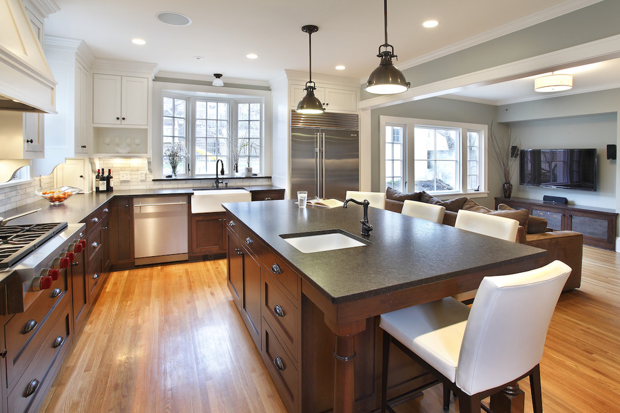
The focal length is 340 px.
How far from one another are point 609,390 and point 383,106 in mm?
4263

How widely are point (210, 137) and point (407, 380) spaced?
455cm

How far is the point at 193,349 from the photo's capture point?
2.41 metres

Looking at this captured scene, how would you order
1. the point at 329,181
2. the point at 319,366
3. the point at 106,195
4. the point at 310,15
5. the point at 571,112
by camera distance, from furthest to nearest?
the point at 571,112 → the point at 329,181 → the point at 106,195 → the point at 310,15 → the point at 319,366

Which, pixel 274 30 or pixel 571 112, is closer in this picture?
pixel 274 30

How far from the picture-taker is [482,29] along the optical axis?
329 centimetres

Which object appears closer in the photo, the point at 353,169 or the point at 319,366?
the point at 319,366

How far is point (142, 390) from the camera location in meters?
1.96

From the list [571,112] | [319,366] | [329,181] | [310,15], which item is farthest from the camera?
[571,112]

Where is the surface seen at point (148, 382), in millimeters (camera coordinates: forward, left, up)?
(2039, 974, -1057)

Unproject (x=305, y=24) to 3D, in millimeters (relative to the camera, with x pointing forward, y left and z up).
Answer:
(3197, 38, 1723)

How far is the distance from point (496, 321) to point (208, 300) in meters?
2.76

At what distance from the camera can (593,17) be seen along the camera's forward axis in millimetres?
2629

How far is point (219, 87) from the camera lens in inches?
202

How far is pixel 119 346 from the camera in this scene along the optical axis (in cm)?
242

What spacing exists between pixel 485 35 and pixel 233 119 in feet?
11.8

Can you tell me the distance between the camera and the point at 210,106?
5285 millimetres

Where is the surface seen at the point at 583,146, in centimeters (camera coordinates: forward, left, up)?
(626, -505, 110)

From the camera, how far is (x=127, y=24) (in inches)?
125

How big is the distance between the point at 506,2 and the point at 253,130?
12.4 ft

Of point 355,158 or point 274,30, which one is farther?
point 355,158

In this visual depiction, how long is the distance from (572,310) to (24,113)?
473 centimetres

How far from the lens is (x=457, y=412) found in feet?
5.88
